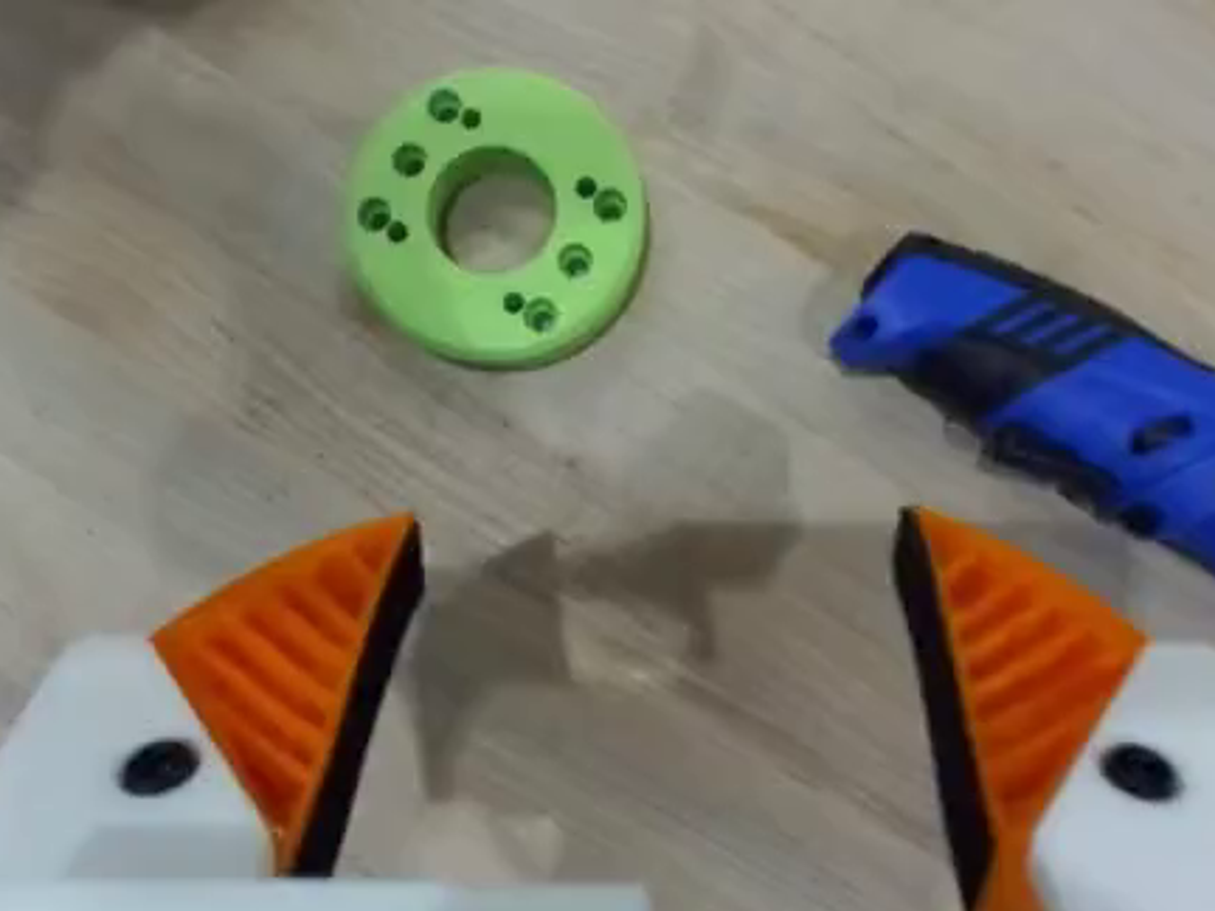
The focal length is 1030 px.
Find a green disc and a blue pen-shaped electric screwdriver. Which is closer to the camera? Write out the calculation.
Green disc: pixel (493, 122), depth ≈ 30.2 cm
Blue pen-shaped electric screwdriver: pixel (1162, 440), depth ≈ 25.6 cm
Comparison: 25.6 < 30.2
Closer to the camera: blue pen-shaped electric screwdriver
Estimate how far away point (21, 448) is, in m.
0.318
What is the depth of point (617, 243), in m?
0.299
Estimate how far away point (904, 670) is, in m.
0.312
